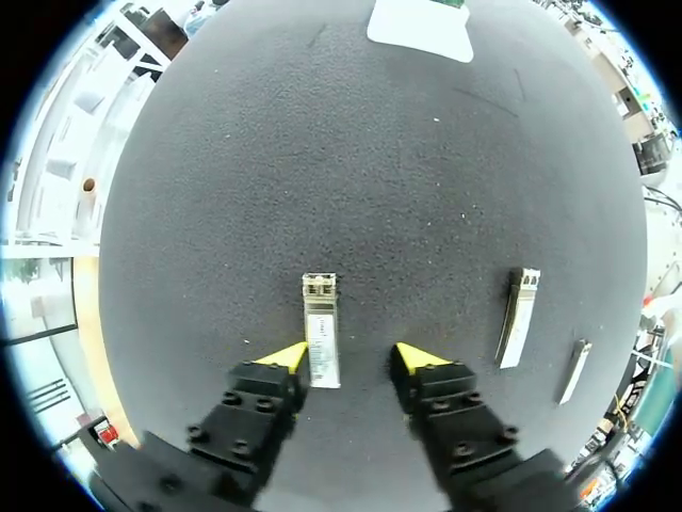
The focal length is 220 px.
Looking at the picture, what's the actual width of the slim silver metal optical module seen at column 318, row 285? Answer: 1.5 centimetres
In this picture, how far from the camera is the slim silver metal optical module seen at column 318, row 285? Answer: 9.8 centimetres
